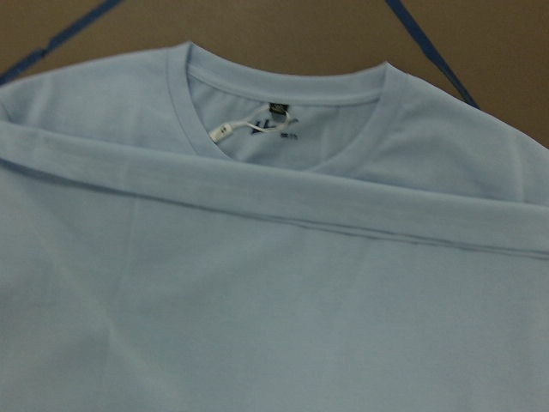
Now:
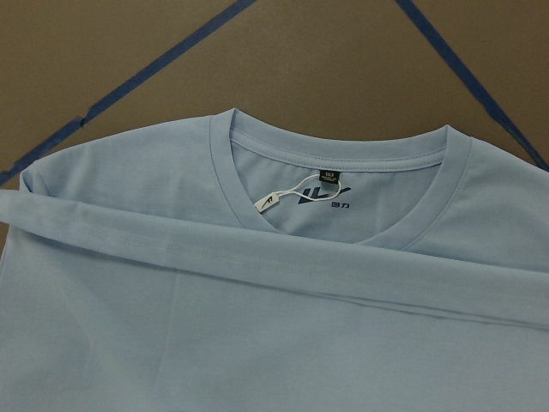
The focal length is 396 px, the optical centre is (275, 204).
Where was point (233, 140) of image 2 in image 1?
[190, 73]
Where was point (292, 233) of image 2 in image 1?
[243, 161]
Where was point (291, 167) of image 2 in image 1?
[243, 100]
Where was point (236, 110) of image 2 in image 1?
[192, 44]
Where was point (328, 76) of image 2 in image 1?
[280, 14]
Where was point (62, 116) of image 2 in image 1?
[22, 47]
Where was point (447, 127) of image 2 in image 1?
[386, 65]
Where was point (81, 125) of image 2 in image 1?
[43, 56]
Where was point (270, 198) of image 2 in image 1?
[224, 129]
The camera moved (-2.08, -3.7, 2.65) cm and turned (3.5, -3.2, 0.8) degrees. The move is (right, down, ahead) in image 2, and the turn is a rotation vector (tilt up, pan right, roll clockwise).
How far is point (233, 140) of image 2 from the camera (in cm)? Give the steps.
In image 1: (190, 73)
Lens distortion: small
Without the rotation = (190, 73) rotated by (-3.5, 3.2, -0.8) degrees = (213, 102)
Parallax in y = 102 - 140 = -38 px
Pixels from centre = 102 - 204 = -102 px
Depth = (focal length · move down - pixels from centre · move ahead) / parallax = (396 · (-3.7) - (-102) · 2.65) / (-38) = (-1465.2 - (-270.3)) / (-38) = -1194.9 / (-38) = 31.4 cm
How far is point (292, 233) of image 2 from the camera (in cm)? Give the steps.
In image 1: (243, 161)
Lens distortion: small
Without the rotation = (243, 161) rotated by (-3.5, 3.2, -0.8) degrees = (265, 186)
Parallax in y = 186 - 233 = -47 px
Pixels from centre = 186 - 204 = -18 px
Depth = (focal length · move down - pixels from centre · move ahead) / parallax = (396 · (-3.7) - (-18) · 2.65) / (-47) = (-1465.2 - (-47.7)) / (-47) = -1417.5 / (-47) = 30.2 cm
